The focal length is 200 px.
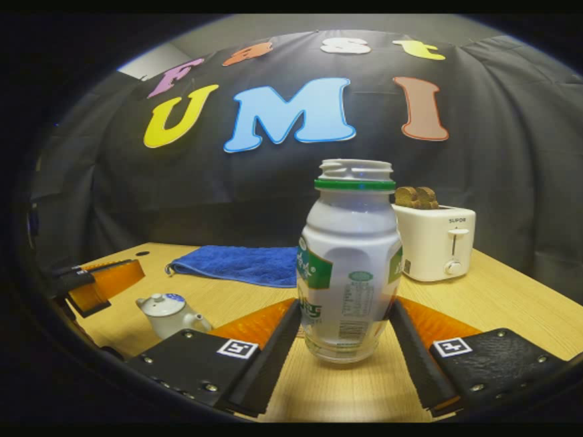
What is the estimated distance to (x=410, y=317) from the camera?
0.089 m

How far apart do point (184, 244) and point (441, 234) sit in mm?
745

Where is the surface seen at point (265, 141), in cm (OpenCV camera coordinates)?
(-7.8, -22.9, 49.6)

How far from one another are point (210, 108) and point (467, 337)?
732 millimetres

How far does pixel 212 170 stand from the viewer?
0.549 m

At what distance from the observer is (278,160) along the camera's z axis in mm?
505

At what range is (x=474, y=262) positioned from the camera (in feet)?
0.914

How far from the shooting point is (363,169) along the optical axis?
0.091m

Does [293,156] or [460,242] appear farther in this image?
[293,156]

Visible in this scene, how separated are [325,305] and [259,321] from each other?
42mm

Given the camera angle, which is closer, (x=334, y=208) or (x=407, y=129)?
(x=334, y=208)

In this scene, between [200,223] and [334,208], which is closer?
[334,208]

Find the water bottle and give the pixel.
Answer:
(349, 265)

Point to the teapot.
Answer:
(170,314)

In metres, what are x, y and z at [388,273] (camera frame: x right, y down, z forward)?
(0.049, 0.032, 0.092)

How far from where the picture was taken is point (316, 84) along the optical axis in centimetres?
42.1

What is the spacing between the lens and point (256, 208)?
21.72 inches

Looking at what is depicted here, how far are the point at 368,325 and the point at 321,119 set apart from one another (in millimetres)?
506

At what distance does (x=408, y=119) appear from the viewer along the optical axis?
1.317ft
